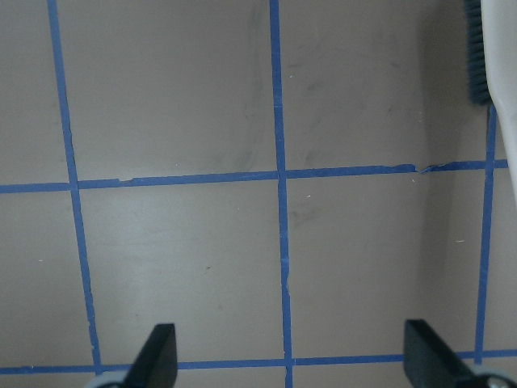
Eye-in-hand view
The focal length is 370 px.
**Question:** You're looking through the wrist camera. How would you move to aim straight at the white brush handle seen at (505, 44) (cm)? Answer in a sentence.
**Answer:** Correction is 22.2 centimeters to the right and 18.3 centimeters up.

**Question:** How far past the fingertips, in the pointing direction, is the white brush handle seen at (505, 44) (cm)? Tell me briefly.
**Answer:** About 21.2 centimeters.

